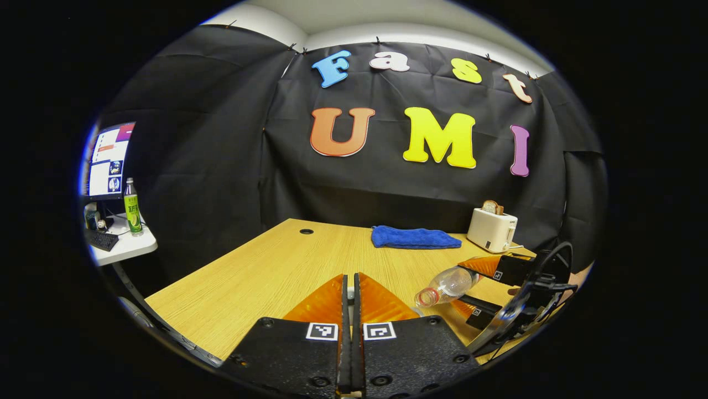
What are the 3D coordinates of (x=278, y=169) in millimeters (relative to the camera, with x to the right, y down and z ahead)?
(-371, -180, 799)

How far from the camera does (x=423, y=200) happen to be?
0.67 m

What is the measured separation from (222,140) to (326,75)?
2.330ft

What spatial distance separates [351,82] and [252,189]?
31.99 inches

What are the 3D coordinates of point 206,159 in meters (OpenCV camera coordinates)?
(-0.610, -0.197, 0.512)

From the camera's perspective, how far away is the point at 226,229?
628 millimetres

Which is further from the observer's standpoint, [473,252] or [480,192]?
[480,192]

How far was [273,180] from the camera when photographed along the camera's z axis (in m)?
0.80

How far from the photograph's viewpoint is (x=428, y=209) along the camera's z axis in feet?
2.20

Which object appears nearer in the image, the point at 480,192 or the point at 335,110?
the point at 480,192

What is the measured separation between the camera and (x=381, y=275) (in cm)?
36.1

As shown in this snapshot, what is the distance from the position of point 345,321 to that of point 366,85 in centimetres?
100.5

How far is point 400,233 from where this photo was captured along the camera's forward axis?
591 millimetres

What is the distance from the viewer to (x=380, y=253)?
1.577 ft

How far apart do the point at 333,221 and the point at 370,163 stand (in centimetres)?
32.2

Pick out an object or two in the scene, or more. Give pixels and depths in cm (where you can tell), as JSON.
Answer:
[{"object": "blue towel", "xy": [415, 237], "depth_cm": 56.0}, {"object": "white toaster", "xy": [491, 228], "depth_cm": 47.5}, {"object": "green bottle", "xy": [131, 206]}, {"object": "monitor", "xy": [108, 160]}]

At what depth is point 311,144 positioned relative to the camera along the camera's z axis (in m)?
0.76
